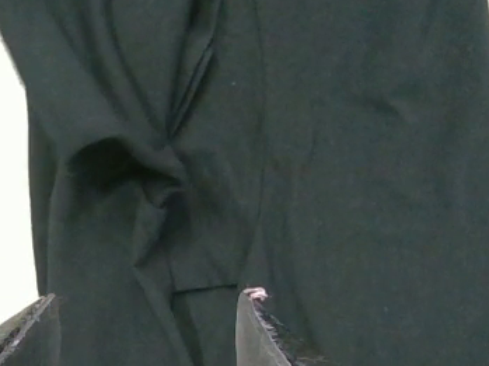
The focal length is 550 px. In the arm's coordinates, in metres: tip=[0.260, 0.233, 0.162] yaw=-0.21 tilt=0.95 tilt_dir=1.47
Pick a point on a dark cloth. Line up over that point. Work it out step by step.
Dark cloth: pixel (264, 97)
Spot straight below the gripper: (200, 295)
Offset right in the image ~ 0.034 m
Offset up in the image ~ 0.103 m
Image right, in the arm's axes = (cos(yaw), sin(yaw)) = (cos(-0.21), sin(-0.21)) = (0.978, -0.208)
Image up, in the arm's axes = (-sin(yaw), cos(yaw)) = (0.208, 0.978)
Move = offset right * image right + offset up * image up = 0.034 * (0.978, -0.208) + 0.103 * (0.208, 0.978) = (0.055, 0.094) m
New position = tip + move = (0.260, 0.233) + (0.055, 0.094) = (0.315, 0.327) m
Distance to move = sqrt(0.055**2 + 0.094**2) = 0.109 m
Lined up to begin with (within 0.02 m)? 0.109 >= 0.02, so no
